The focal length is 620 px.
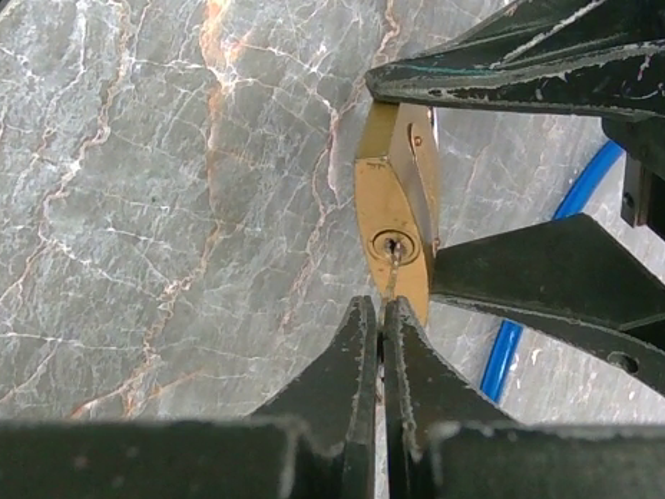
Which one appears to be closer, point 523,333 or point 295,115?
point 295,115

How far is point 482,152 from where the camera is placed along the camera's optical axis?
1.042ft

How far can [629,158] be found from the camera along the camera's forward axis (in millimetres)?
206

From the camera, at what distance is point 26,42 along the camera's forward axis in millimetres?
177

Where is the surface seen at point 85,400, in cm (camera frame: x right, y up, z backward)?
(-8.1, -5.0, -21.4)

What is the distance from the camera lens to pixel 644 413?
1.899 feet

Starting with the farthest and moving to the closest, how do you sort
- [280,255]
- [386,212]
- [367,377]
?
[280,255], [386,212], [367,377]

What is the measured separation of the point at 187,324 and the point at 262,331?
34 millimetres

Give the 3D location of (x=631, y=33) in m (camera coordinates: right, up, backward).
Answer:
(0.082, 0.059, -0.162)

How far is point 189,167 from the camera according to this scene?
0.217 meters

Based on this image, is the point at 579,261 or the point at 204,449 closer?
the point at 204,449

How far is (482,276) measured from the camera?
20.7 cm

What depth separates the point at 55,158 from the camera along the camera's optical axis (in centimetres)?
18.9

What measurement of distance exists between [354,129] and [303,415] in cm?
19.3

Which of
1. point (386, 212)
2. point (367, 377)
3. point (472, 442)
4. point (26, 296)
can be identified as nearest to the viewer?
point (472, 442)

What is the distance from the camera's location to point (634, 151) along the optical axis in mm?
190

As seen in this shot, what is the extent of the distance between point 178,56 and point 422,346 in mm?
141

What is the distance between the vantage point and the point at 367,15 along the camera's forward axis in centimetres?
24.9

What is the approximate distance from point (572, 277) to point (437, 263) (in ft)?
0.150

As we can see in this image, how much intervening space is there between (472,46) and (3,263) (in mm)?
149

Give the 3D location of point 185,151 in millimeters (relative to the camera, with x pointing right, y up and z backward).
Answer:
(-49, 33, -214)

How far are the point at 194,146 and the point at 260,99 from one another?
31mm

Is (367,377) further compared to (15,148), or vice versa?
(15,148)
